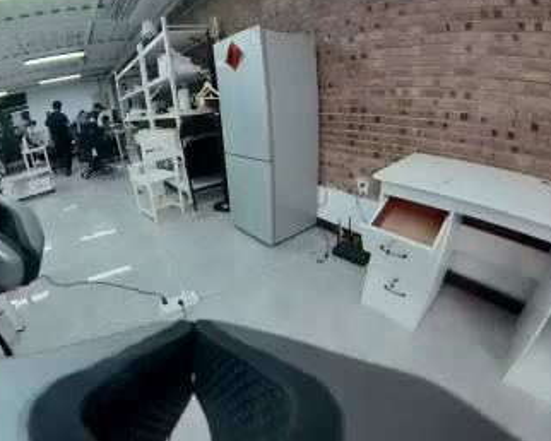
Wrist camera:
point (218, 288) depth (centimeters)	160.8
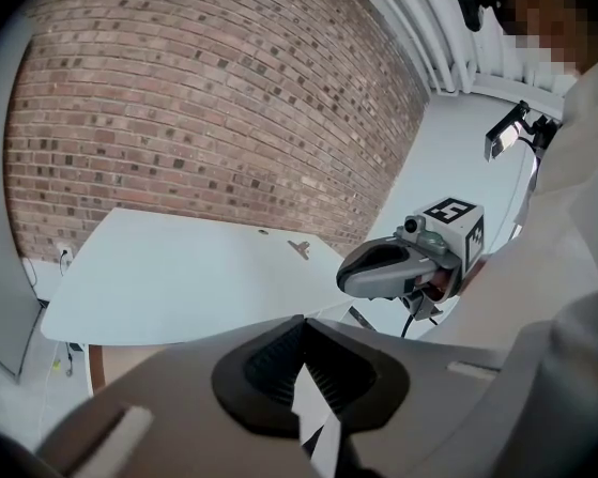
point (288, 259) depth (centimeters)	73.6
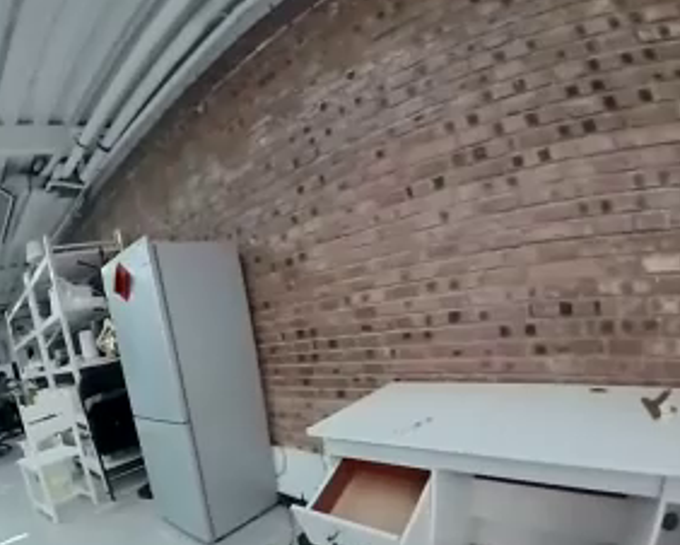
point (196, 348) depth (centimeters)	156.6
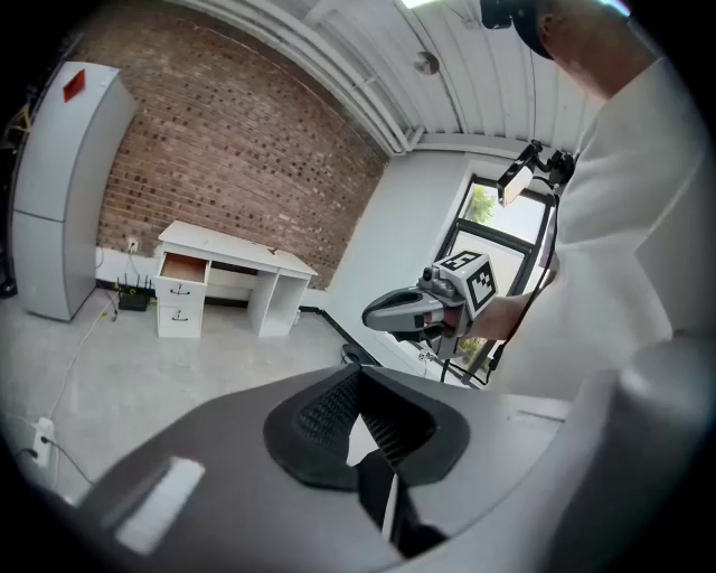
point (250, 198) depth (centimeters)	132.7
